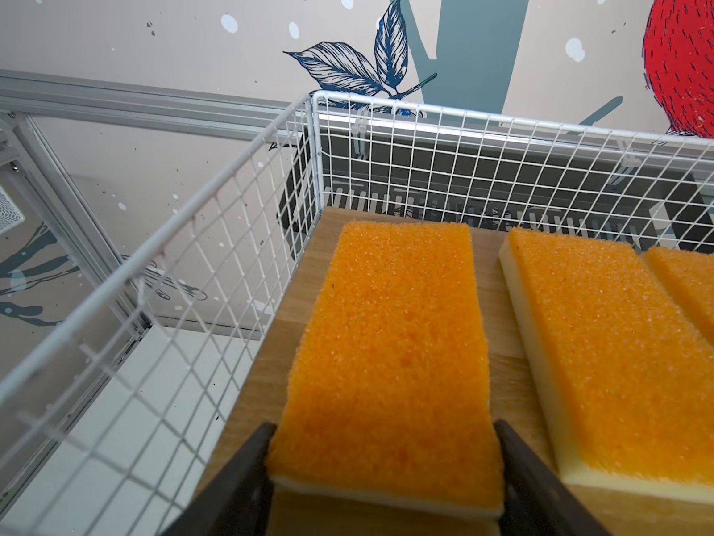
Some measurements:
If this photo were printed across a two-page spread, which page would the orange rectangular sponge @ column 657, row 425 be on, right or left?
Answer:
right
Which way, right or left, is the wrong direction to pan the camera to centre the orange rectangular sponge?
Answer:
left
